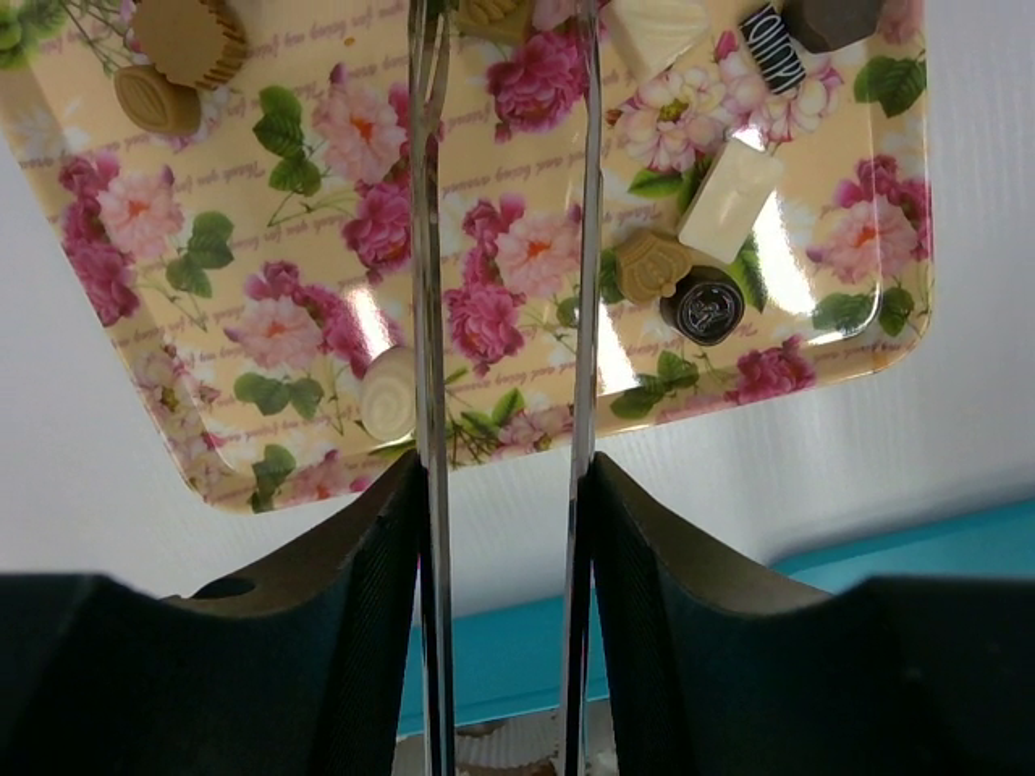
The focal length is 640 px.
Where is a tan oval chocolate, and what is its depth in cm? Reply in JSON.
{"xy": [159, 105], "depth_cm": 20.5}
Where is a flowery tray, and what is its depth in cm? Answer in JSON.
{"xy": [238, 251], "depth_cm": 23.7}
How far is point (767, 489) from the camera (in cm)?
26.9
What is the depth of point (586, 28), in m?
0.20
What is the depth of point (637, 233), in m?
0.22
